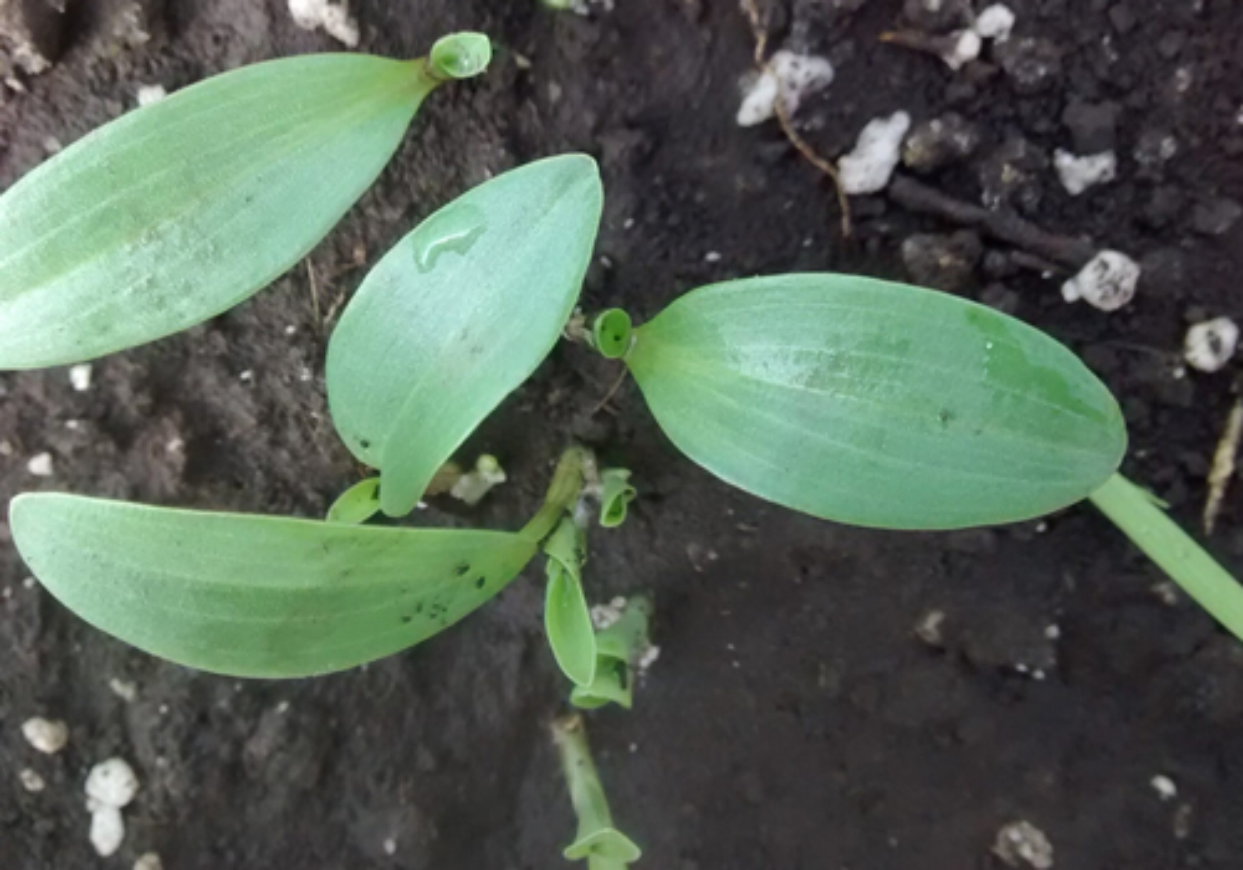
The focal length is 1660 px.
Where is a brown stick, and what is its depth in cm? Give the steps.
Position in the image: (993, 222)
Endpoints: (888, 187), (1090, 259)
Size in the image = √((1090 − 888)² + (259 − 187)²) = 214 px
Physical size ≈ 2.0 cm
Depth = focal length × physical size ÷ size in the image = 1660 × 2.0 ÷ 214 = 15.5 cm
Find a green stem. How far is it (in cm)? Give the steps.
Position in the image: (558, 495)
Endpoints: (533, 540), (582, 448)
Size in the image = √((582 − 533)² + (540 − 448)²) = 104 px
Physical size ≈ 1.0 cm
Depth = focal length × physical size ÷ size in the image = 1660 × 1.0 ÷ 104 = 16.0 cm
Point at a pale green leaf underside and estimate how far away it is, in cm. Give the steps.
Position in the image: (259, 580)
Endpoints: (26, 560), (493, 595)
Size in the image = √((493 − 26)² + (595 − 560)²) = 468 px
Physical size ≈ 3.8 cm
Depth = focal length × physical size ÷ size in the image = 1660 × 3.8 ÷ 468 = 13.5 cm
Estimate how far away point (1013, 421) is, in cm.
13.5
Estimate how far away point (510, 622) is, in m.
0.179
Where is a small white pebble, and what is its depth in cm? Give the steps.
Position in the image: (786, 85)
Endpoints: (737, 118), (826, 58)
Size in the image = √((826 − 737)² + (118 − 58)²) = 107 px
Physical size ≈ 1.0 cm
Depth = focal length × physical size ÷ size in the image = 1660 × 1.0 ÷ 107 = 15.5 cm
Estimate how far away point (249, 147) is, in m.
0.137
